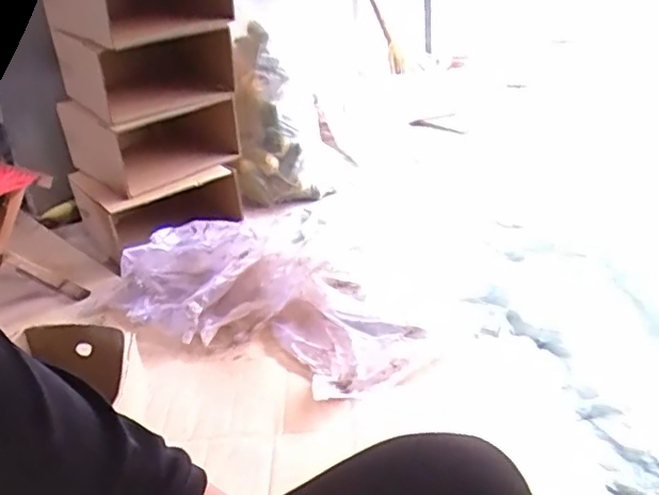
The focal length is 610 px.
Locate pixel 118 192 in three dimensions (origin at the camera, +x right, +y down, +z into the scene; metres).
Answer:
(-0.571, -0.149, 1.658)

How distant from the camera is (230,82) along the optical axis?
1755mm

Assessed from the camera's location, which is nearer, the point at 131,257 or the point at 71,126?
the point at 131,257

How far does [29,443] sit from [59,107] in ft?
5.57

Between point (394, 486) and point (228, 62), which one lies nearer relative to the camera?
point (394, 486)

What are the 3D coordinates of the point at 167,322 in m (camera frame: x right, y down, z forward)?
(-0.346, 0.161, 1.309)

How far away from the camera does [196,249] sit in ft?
4.79

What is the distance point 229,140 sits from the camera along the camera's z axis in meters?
1.78

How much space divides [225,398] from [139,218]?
865 millimetres

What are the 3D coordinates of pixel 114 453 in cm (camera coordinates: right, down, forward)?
(-10.7, 10.3, 30.6)

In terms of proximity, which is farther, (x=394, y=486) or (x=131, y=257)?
(x=131, y=257)

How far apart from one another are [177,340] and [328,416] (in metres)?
0.40

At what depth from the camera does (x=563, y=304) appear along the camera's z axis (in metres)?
1.39

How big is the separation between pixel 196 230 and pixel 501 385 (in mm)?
824

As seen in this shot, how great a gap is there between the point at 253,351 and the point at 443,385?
1.299ft

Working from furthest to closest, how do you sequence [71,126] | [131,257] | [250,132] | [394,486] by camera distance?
1. [250,132]
2. [71,126]
3. [131,257]
4. [394,486]

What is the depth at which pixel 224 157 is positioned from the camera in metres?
1.78

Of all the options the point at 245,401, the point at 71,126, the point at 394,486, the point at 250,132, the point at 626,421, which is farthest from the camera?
the point at 250,132

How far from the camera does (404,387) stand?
107.8 centimetres

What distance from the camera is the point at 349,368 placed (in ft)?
3.70

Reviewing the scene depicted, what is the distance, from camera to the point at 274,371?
116.0cm

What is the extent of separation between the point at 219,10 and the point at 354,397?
112.4 centimetres

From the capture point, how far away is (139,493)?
30.7cm
